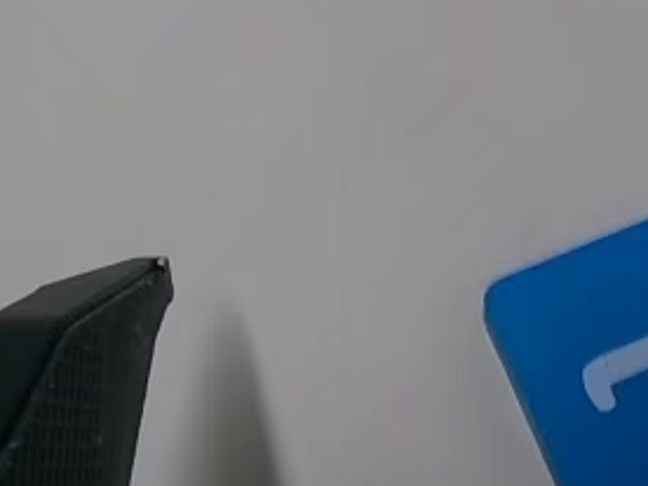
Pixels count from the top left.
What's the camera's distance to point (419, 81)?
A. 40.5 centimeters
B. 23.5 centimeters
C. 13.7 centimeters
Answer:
C.
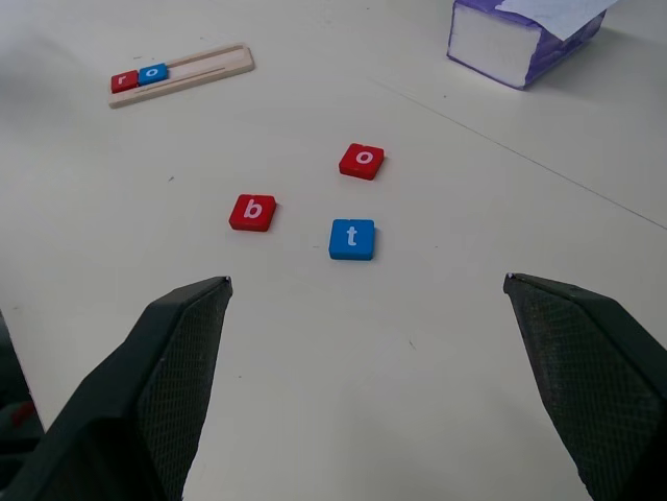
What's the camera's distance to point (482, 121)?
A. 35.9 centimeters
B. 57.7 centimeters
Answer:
A.
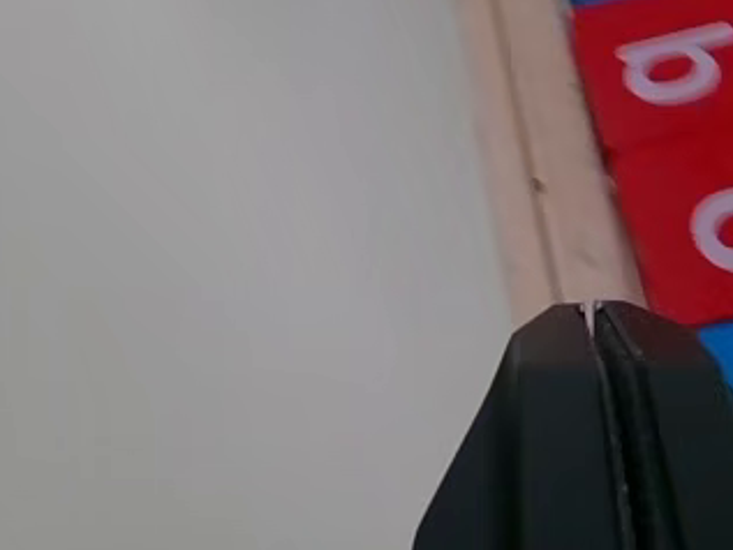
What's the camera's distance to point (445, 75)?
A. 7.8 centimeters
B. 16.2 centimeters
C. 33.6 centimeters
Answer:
B.
